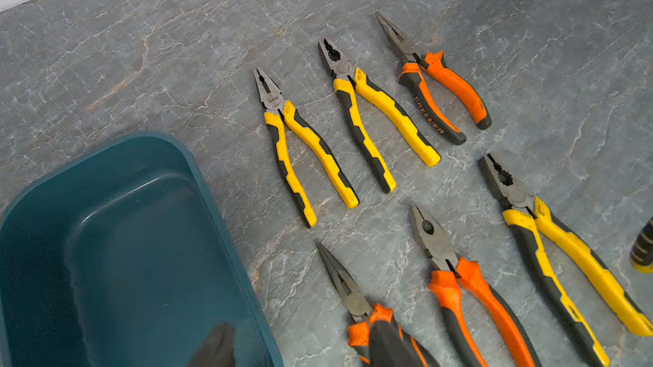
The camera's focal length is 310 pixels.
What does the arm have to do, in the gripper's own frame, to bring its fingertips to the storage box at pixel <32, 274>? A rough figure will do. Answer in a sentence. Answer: Go 21 centimeters to the left, 10 centimeters down and 12 centimeters forward.
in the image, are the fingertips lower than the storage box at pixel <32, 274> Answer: Yes.
